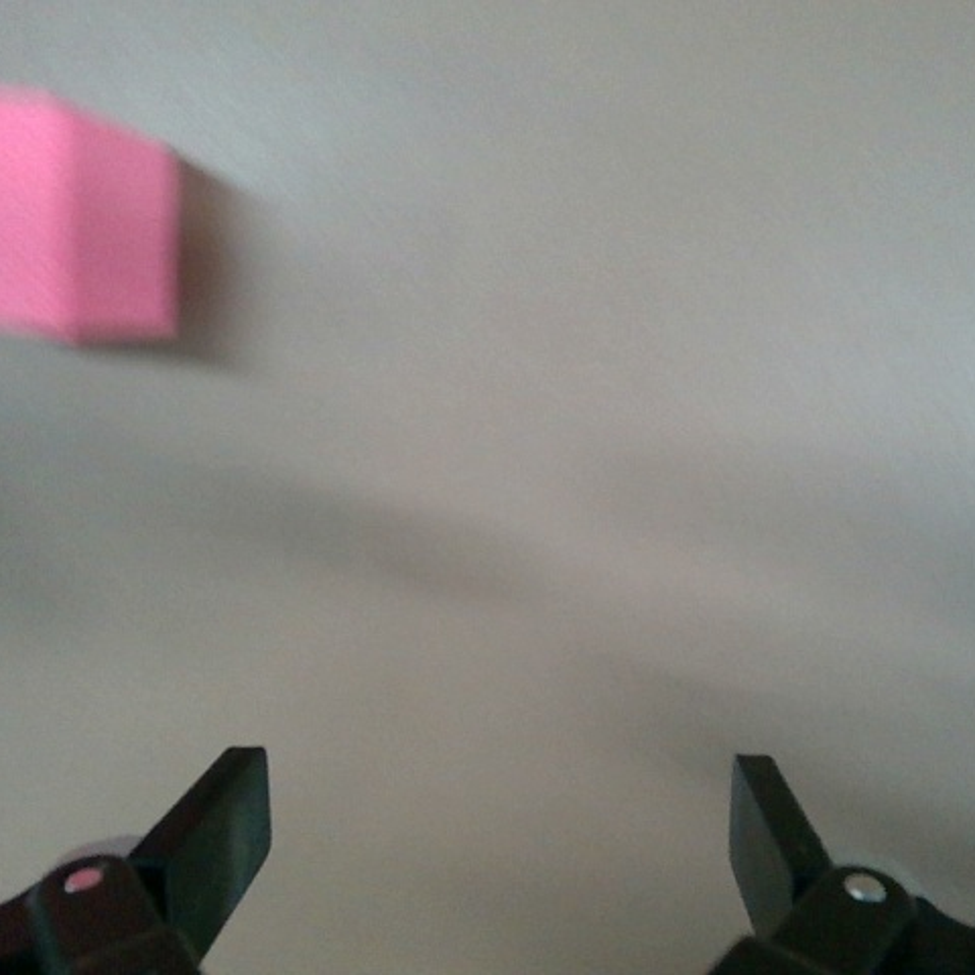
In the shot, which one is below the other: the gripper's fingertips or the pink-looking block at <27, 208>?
The gripper's fingertips.

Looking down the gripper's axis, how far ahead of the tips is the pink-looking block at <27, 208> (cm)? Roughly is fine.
6 cm.

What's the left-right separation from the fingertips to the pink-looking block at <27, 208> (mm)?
Left: 130 mm.

